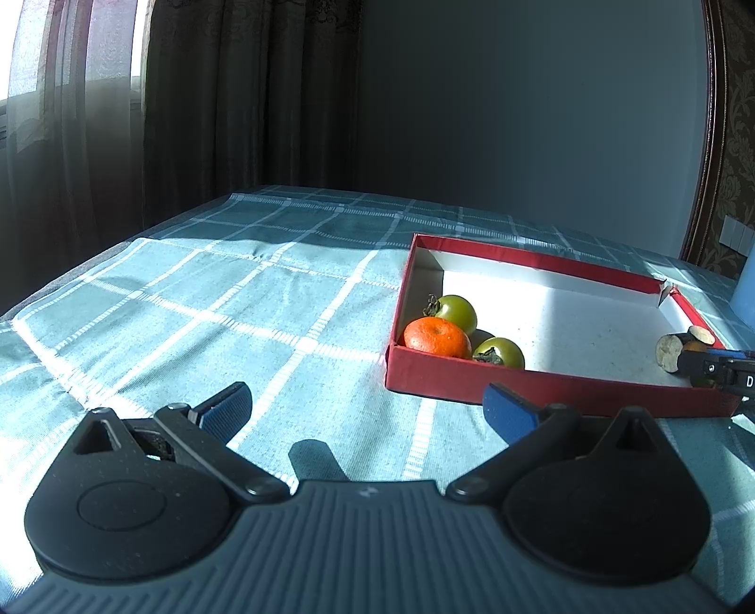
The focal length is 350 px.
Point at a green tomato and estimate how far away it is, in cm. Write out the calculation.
Pixel: (452, 308)
Edges: (429, 299), (477, 322)
Size in pixels = sqrt((477 - 429)**2 + (322 - 299)**2) = 53 px
Actual size ~ 3.7 cm
Distance = focal length * actual size / size in pixels = 350 * 3.7 / 53 = 24.4 cm
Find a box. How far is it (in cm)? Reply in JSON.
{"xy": [585, 325], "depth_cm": 28.1}
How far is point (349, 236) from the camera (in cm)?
42.6
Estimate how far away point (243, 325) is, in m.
0.251
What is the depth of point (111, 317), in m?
0.240
